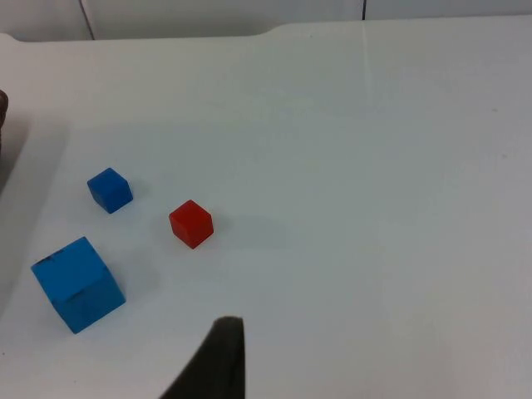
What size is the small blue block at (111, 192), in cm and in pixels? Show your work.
Real size ≈ 4.0 cm
Opposite edges: (99, 173), (121, 206)
Size in pixels = √((121 − 99)² + (206 − 173)²) = 40 px
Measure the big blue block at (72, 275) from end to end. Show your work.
Real size ≈ 6.7 cm
Opposite edges: (57, 251), (99, 318)
Size in pixels = √((99 − 57)² + (318 − 251)²) = 79 px
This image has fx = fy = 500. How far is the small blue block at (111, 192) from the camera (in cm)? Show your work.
Depth = focal length × real size / size in pixels = 500 × 4.0 / 40 = 50.0 cm
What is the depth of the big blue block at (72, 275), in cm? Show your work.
Depth = focal length × real size / size in pixels = 500 × 6.7 / 79 = 42.4 cm
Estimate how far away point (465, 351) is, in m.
0.401
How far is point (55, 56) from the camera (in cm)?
71.4
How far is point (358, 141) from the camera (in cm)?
56.4
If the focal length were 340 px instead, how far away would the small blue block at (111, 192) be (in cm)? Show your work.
Depth = focal length × real size / size in pixels = 340 × 4.0 / 40 = 34.0 cm
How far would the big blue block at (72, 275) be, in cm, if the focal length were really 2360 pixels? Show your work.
Depth = focal length × real size / size in pixels = 2360 × 6.7 / 79 = 200.2 cm
